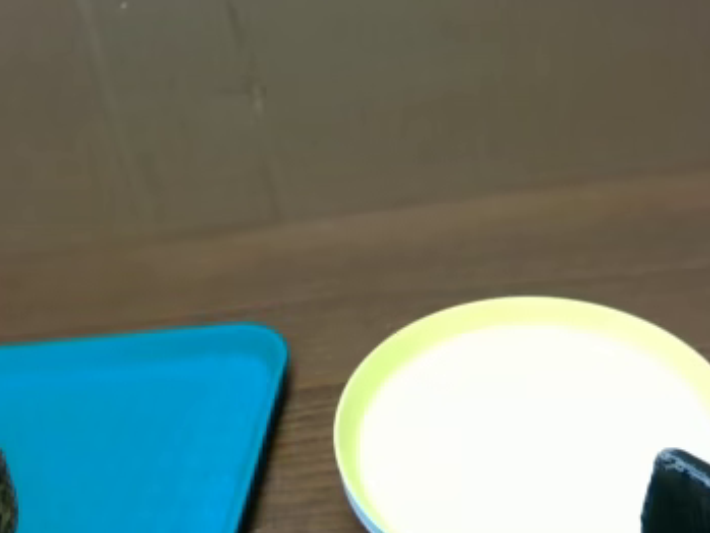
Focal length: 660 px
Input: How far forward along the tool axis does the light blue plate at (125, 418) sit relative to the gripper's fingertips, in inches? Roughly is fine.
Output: It's 10 in.
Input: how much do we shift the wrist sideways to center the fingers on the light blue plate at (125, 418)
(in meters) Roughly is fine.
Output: Estimate: 0.13 m to the left.
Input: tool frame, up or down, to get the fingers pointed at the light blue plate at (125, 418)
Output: The gripper should go down.
